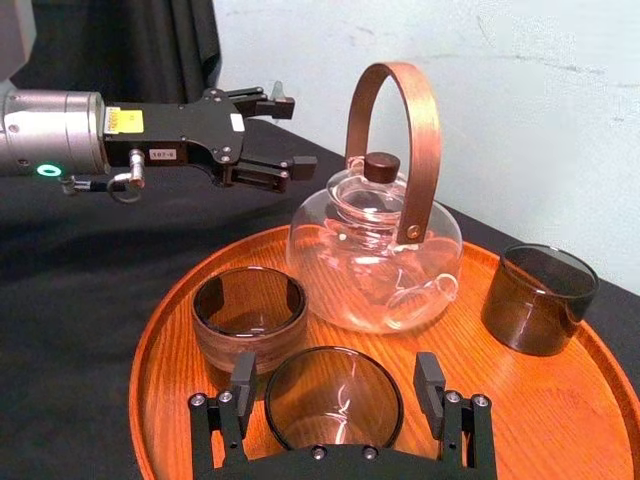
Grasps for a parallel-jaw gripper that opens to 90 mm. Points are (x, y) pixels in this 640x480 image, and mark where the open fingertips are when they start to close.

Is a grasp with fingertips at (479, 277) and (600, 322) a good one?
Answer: Yes

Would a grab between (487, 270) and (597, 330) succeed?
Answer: Yes

